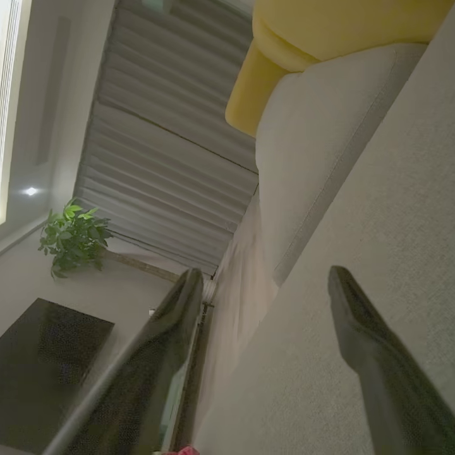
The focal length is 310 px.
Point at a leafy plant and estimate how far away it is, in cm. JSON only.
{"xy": [76, 232], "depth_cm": 330.8}
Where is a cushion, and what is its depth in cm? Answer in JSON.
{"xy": [328, 105], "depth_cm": 70.6}
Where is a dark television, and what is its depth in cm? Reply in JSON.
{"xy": [11, 399], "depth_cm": 206.7}
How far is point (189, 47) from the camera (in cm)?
324.1
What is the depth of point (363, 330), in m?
0.08
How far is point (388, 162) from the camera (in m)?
0.32
